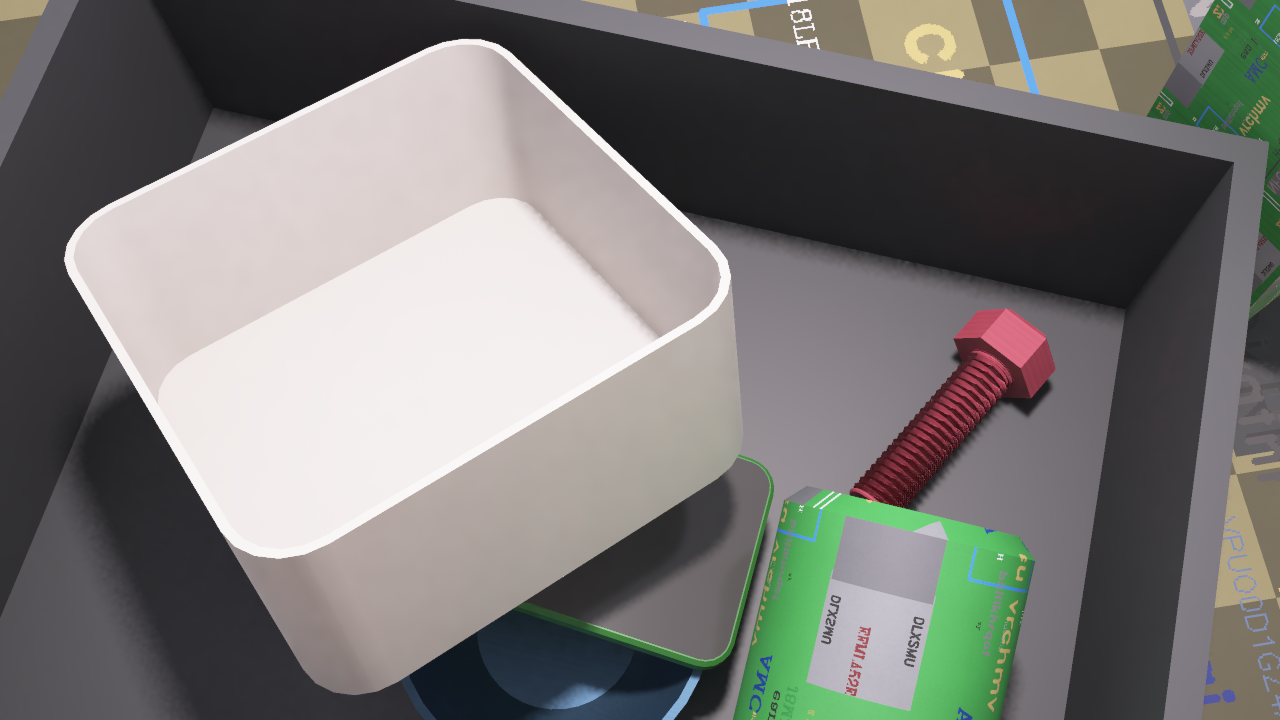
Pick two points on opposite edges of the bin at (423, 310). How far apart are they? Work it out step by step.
Physical size ≈ 17.3 cm
Opposite edges: (303, 109), (576, 567)
Size in pixels = √((576 - 303)² + (567 - 109)²) = 533 px
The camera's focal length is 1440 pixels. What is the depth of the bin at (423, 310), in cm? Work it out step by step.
Depth = focal length · physical size / size in pixels = 1440 · 17.3 / 533 = 46.7 cm
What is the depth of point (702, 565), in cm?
48.8
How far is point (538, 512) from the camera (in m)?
0.403
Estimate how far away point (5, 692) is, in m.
0.519
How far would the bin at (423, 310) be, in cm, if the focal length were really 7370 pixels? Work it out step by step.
Depth = focal length · physical size / size in pixels = 7370 · 17.3 / 533 = 239.2 cm
